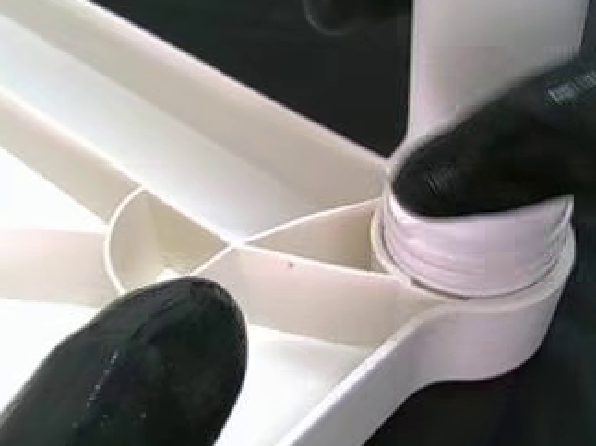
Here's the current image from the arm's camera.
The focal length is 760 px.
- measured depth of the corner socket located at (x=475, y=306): 0.177 metres.
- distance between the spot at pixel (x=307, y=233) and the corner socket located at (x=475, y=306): 0.050 metres.
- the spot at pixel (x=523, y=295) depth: 0.179 metres.
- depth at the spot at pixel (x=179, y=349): 0.082 metres.
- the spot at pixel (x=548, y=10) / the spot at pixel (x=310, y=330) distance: 0.100 metres.
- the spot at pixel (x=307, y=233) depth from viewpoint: 0.202 metres.
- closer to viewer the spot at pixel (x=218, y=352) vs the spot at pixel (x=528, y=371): The spot at pixel (x=218, y=352).
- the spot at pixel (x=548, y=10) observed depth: 0.139 metres.
